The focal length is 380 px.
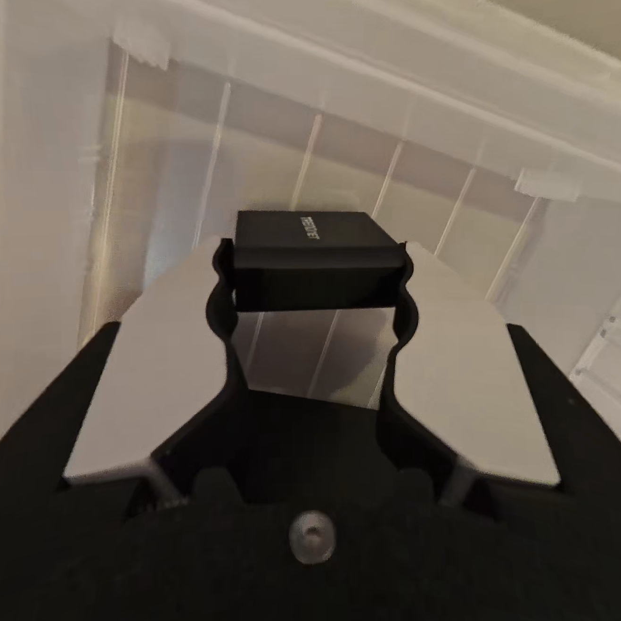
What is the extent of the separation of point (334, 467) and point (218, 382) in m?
0.11

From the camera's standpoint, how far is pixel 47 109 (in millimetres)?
109

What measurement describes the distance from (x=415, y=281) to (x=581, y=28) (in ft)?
0.42

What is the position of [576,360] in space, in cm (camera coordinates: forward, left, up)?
(15.0, -10.5, -1.9)

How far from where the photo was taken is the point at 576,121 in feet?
0.22

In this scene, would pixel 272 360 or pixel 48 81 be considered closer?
pixel 48 81

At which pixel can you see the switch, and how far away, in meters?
[305,238], 0.119 meters

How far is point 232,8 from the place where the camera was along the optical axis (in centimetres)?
6.0

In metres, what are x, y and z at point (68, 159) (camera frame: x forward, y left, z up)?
(0.127, 0.083, 0.052)

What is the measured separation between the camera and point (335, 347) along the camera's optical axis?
0.19 meters

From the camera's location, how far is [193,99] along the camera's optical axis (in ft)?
0.43

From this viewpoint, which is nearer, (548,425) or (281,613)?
(281,613)

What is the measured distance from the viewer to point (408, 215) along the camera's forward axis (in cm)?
16.1

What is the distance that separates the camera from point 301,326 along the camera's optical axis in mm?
182

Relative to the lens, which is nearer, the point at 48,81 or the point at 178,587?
the point at 178,587

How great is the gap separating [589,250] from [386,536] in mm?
154

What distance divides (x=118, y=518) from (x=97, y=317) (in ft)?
0.43

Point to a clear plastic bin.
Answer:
(207,116)

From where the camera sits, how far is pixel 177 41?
10.2 centimetres
